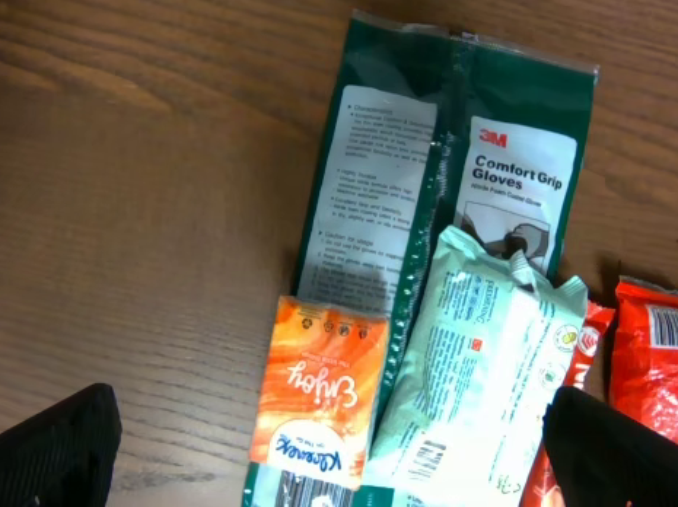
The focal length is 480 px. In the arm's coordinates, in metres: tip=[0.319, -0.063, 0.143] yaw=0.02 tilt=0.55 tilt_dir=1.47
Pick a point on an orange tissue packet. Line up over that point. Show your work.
Orange tissue packet: at (317, 407)
Going straight down, the gripper lands at: (308, 346)
Offset right in the picture ≈ 0.004 m
Offset up in the picture ≈ -0.025 m
Picture right, in the arm's axes = (cos(yaw), sin(yaw)) = (cos(0.02), sin(0.02)) = (1.000, 0.020)
Picture up, in the arm's axes = (-sin(yaw), cos(yaw)) = (-0.020, 1.000)
Move = offset right * picture right + offset up * picture up = 0.004 * (1.000, 0.020) + (-0.025) * (-0.020, 1.000) = (0.005, -0.025) m
New position = tip + move = (0.319, -0.063) + (0.005, -0.025) = (0.324, -0.088) m
Distance to move = sqrt(0.005^2 + (-0.025)^2) = 0.025 m
Lined up before moving (within 0.02 m)? 0.025 >= 0.02, so no
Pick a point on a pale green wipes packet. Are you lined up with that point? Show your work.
Pale green wipes packet: at (497, 324)
Going straight down, the gripper lands at: (308, 346)
Offset right in the picture ≈ 0.086 m
Offset up in the picture ≈ 0.010 m
Picture right, in the arm's axes = (cos(yaw), sin(yaw)) = (cos(0.02), sin(0.02)) = (1.000, 0.020)
Picture up, in the arm's axes = (-sin(yaw), cos(yaw)) = (-0.020, 1.000)
Move = offset right * picture right + offset up * picture up = 0.086 * (1.000, 0.020) + 0.010 * (-0.020, 1.000) = (0.086, 0.012) m
New position = tip + move = (0.319, -0.063) + (0.086, 0.012) = (0.405, -0.051) m
Distance to move = sqrt(0.086^2 + 0.012^2) = 0.087 m
Lined up (within 0.02 m)? 0.087 >= 0.02, so no
